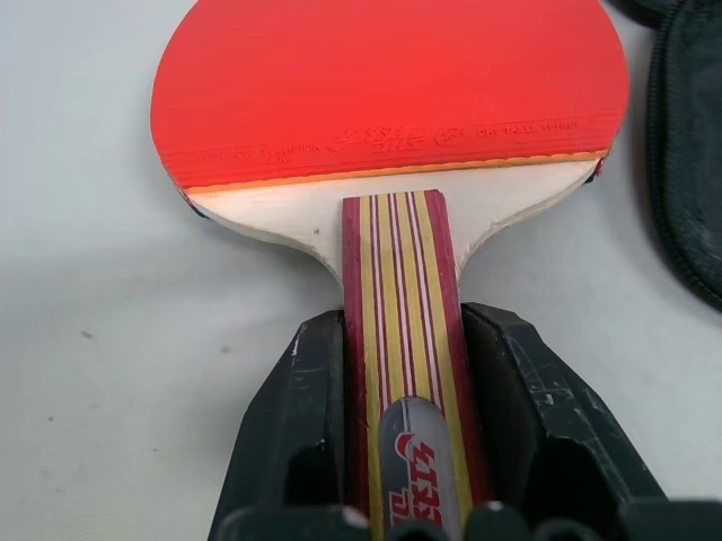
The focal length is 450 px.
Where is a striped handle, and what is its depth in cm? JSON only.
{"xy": [420, 467], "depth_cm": 7.7}
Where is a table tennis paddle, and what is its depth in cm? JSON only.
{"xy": [372, 135], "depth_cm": 12.6}
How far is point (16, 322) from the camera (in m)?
0.12
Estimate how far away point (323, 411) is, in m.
0.07
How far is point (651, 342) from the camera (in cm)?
9.8
